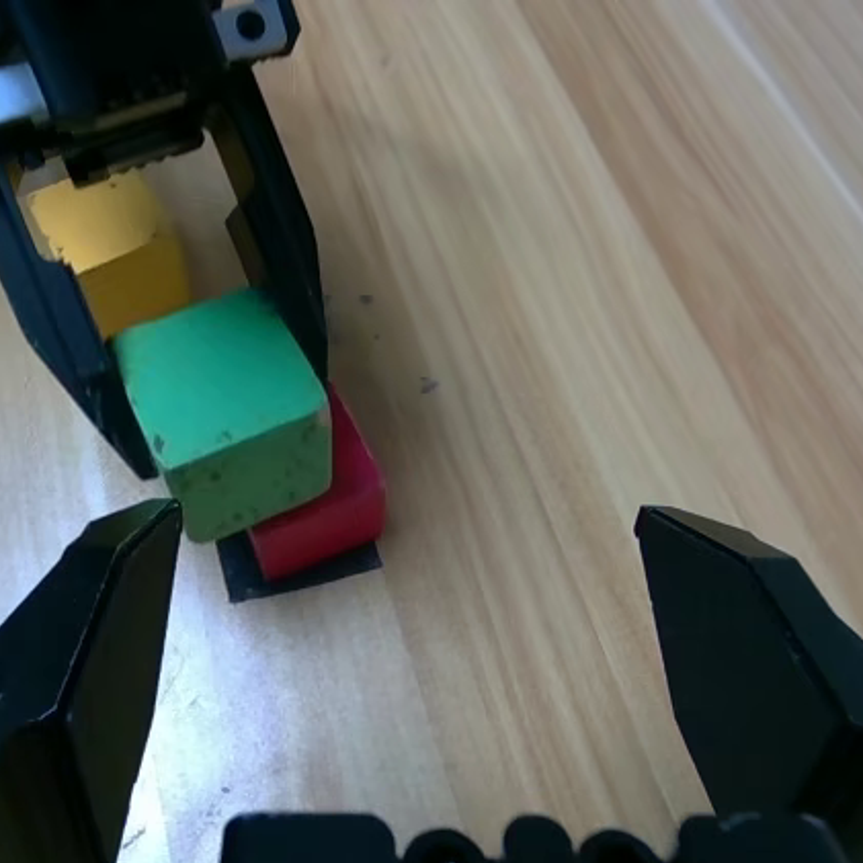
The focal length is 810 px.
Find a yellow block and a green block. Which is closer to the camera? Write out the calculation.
Yellow block: pixel (109, 230), depth ≈ 27.1 cm
Green block: pixel (226, 398), depth ≈ 19.0 cm
Depths: 19.0 < 27.1
Closer to the camera: green block
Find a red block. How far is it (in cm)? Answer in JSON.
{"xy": [341, 521], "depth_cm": 23.7}
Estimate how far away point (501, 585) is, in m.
0.25
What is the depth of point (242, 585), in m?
0.25
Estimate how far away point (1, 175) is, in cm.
18.3
